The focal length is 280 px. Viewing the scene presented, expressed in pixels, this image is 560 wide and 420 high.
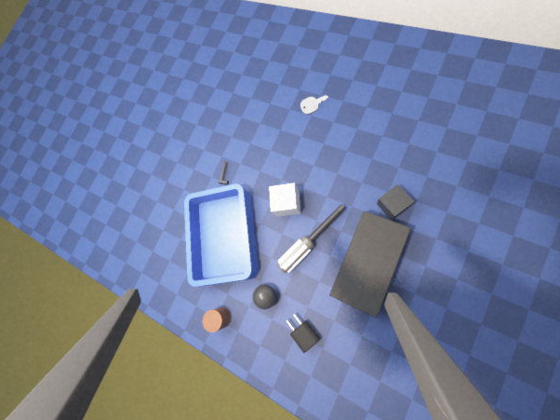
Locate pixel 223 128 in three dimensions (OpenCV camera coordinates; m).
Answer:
(-0.099, -0.142, 0.485)

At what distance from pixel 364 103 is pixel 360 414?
0.427 m

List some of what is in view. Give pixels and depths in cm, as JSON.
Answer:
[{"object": "box", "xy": [369, 263], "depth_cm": 34.4}, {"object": "block", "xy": [394, 202], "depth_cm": 35.9}, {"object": "tray", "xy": [220, 237], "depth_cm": 43.8}, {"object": "screwdriver", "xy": [305, 244], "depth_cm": 38.4}, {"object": "charger", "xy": [303, 335], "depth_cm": 36.0}, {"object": "cylinder", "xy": [216, 319], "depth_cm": 38.1}]

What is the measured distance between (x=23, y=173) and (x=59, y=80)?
0.729 ft

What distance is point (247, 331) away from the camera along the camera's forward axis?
398 millimetres

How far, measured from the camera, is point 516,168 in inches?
14.20

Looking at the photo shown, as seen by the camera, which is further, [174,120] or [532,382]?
[174,120]

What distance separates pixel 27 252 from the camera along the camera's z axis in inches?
61.28

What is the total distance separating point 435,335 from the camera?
342 millimetres

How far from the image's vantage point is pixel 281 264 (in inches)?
15.19

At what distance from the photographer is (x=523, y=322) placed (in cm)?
32.4

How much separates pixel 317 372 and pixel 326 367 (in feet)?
0.044

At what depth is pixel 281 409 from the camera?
1.068 metres

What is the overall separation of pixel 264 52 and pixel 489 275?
19.21 inches

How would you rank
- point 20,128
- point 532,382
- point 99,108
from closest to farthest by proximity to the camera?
1. point 532,382
2. point 99,108
3. point 20,128

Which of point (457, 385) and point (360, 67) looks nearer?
point (457, 385)

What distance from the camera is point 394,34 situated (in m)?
0.445

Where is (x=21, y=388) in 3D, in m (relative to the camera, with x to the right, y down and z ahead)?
(-1.277, 0.883, 1.370)
